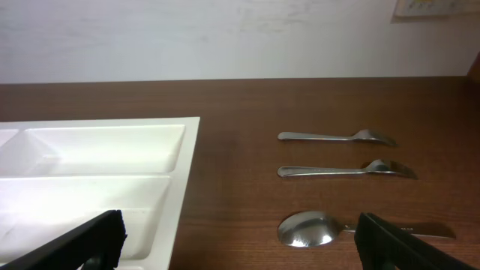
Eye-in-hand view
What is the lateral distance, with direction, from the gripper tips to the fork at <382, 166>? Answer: I'd say 20.1 cm right.
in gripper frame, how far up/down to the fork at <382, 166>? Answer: You'd move 11.0 cm down.
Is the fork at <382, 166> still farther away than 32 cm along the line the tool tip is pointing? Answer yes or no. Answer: No.
